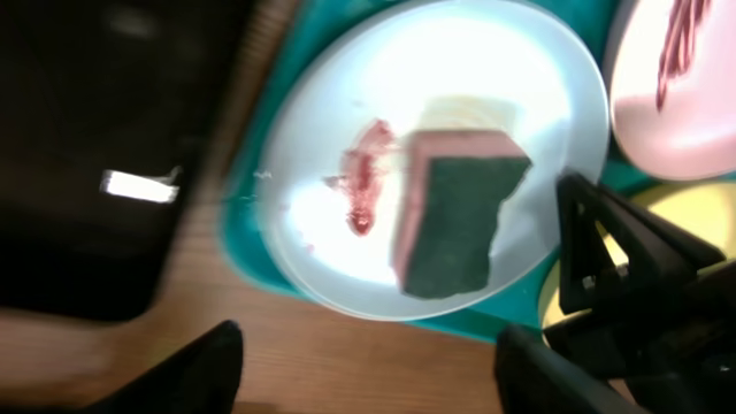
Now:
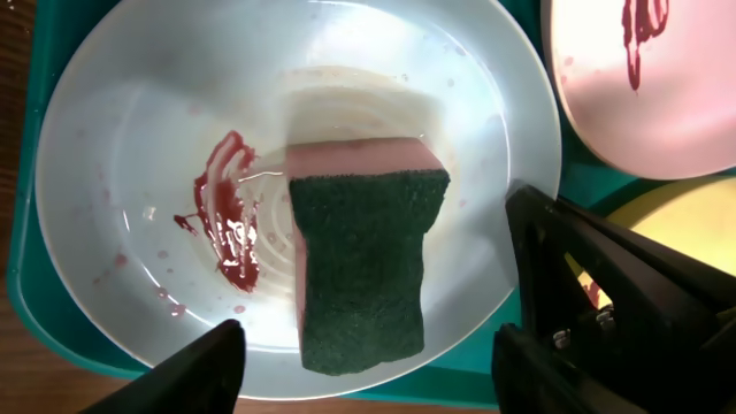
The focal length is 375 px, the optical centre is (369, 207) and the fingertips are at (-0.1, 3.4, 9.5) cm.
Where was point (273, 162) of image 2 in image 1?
[405, 143]
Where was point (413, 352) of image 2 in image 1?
[480, 287]
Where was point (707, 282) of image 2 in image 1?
[692, 248]
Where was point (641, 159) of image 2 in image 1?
[654, 161]
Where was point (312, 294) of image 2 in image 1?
[421, 240]
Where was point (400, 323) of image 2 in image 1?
[478, 265]
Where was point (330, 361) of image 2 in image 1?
[425, 289]
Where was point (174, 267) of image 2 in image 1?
[315, 213]
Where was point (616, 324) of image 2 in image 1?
[631, 272]
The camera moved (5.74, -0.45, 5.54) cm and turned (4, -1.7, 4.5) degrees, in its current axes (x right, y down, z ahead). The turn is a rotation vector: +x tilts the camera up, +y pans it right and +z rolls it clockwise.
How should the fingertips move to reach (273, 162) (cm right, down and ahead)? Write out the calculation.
In image 1: (405, 143)
Lens distortion: small
Corrected for the turn = (405, 143) rotated by (-4, 1.7, -4.5) degrees = (412, 166)
Parallax in x = 412 - 273 = 139 px
Pixels from centre = 412 - 369 = 43 px
Depth = (focal length * move right - pixels from centre * move ahead) / parallax = (375 * 5.74 - 43 * 5.54) / 139 = (2152.5 - 238.22) / 139 = 1914.28 / 139 = 13.8 cm
Right of the camera = (x - centre x) * depth / focal length = (273 - 369) * 13.8 / 375 = -3.5 cm
Down from the camera = (y - centre y) * depth / focal length = (162 - 207) * 13.8 / 375 = -1.7 cm
From the fingertips = (right, down, depth) - fingertips = (-3.5, -1.7, 13.8) - (-0.1, 3.4, 9.5) = (-3.4, -5.1, 4.3) cm
If I closed now, would that point be between the fingertips? no
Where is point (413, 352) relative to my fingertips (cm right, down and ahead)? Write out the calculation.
In image 1: (480, 287)
Lens distortion: small
Corrected for the turn = (480, 287) rotated by (-4, 1.7, -4.5) degrees = (501, 306)
Parallax in x = 501 - 413 = 88 px
Pixels from centre = 501 - 369 = 132 px
Depth = (focal length * move right - pixels from centre * move ahead) / parallax = (375 * 5.74 - 132 * 5.54) / 88 = (2152.5 - 731.28) / 88 = 1421.22 / 88 = 16.2 cm
Right of the camera = (x - centre x) * depth / focal length = (413 - 369) * 16.2 / 375 = 1.9 cm
Down from the camera = (y - centre y) * depth / focal length = (352 - 207) * 16.2 / 375 = 6.3 cm
From the fingertips = (right, down, depth) - fingertips = (1.9, 6.3, 16.2) - (-0.1, 3.4, 9.5) = (2.0, 2.9, 6.7) cm
If I closed now, would that point be between the fingertips? no
